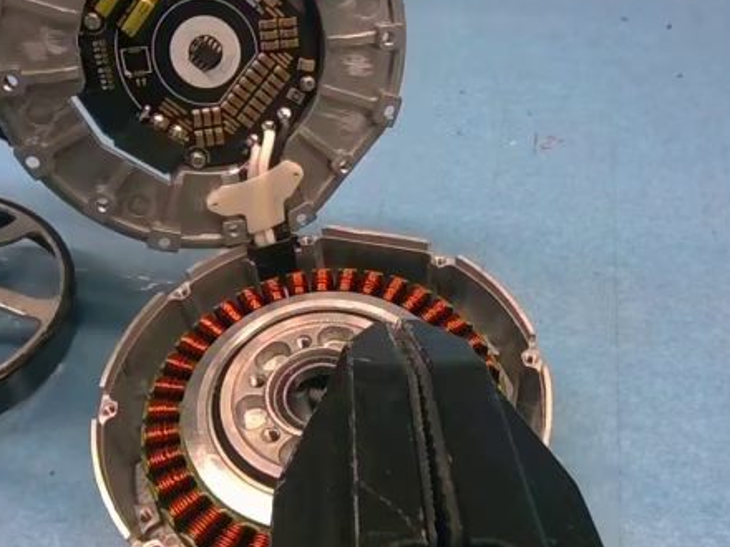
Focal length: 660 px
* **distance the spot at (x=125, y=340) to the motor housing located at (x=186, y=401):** 21 millimetres
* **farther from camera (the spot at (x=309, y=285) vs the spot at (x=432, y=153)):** the spot at (x=432, y=153)
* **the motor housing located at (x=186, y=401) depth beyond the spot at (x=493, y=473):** 80 millimetres
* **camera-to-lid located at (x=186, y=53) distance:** 146 millimetres
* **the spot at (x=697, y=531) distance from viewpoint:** 154 millimetres
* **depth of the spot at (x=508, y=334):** 158 millimetres
